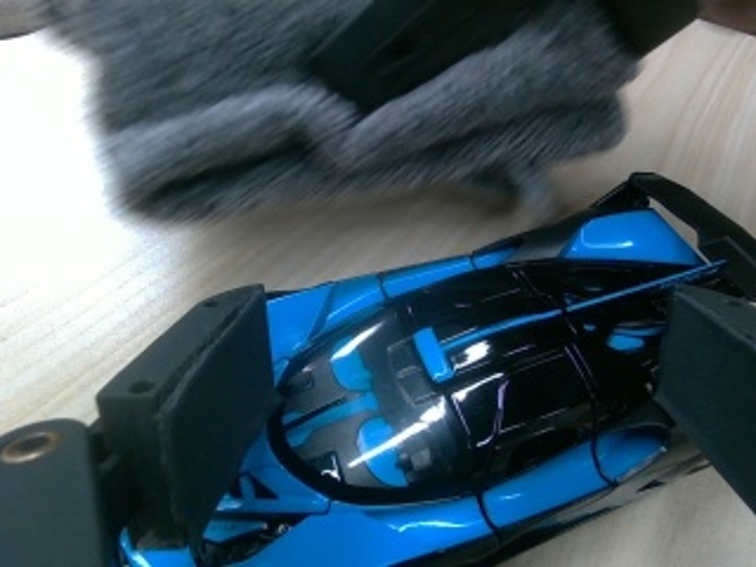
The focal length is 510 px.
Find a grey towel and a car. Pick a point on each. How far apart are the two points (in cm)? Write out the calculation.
Grey towel: at (230, 133), depth ≈ 12.2 cm
Car: at (468, 428), depth ≈ 9.3 cm
Offset across the image ≈ 8.2 cm
Depth offset = 12.2 − 9.3 = 2.9 cm
Straight-line distance = √(offset across the image² + depth offset²) = √(8.2² + 2.9²) = 8.7 cm
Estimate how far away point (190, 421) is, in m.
0.06
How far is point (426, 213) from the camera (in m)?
0.17
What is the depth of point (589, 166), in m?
0.20
